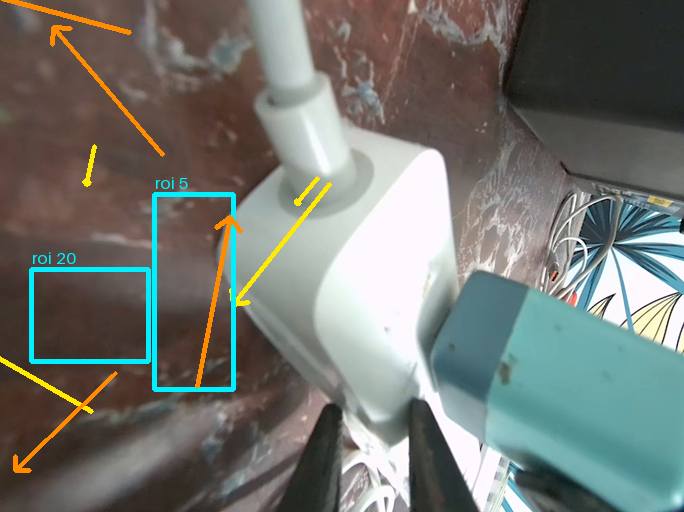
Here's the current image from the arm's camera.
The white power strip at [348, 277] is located 55mm from the end effector's fingertips.
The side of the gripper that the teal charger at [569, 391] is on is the right.
